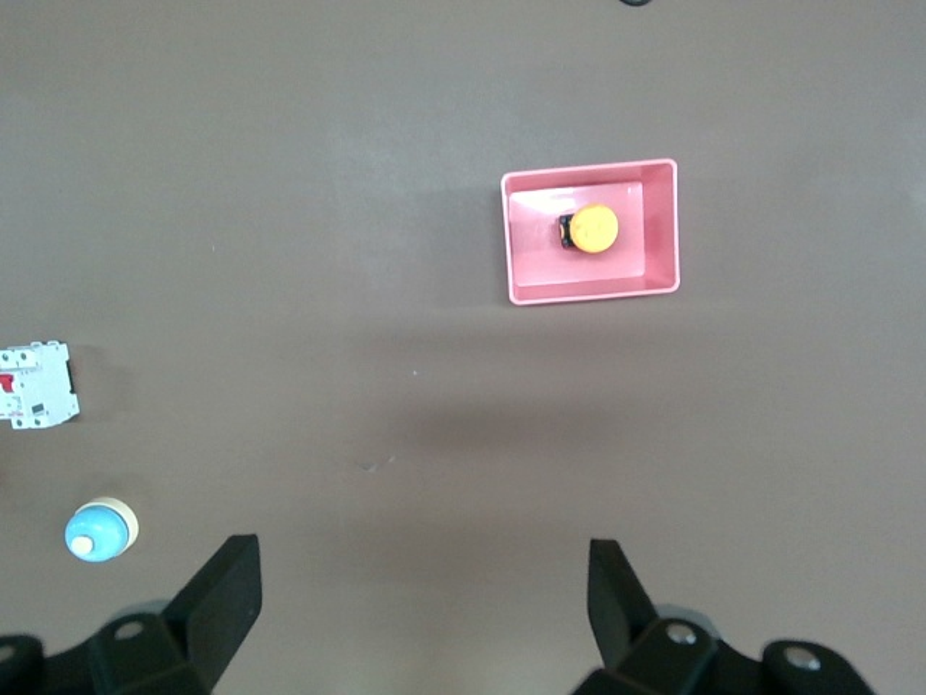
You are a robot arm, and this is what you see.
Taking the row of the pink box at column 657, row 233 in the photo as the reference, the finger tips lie below it.
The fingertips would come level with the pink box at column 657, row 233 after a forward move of 36 cm.
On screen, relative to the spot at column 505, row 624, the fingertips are higher.
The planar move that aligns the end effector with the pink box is 19 cm to the right and 12 cm up.
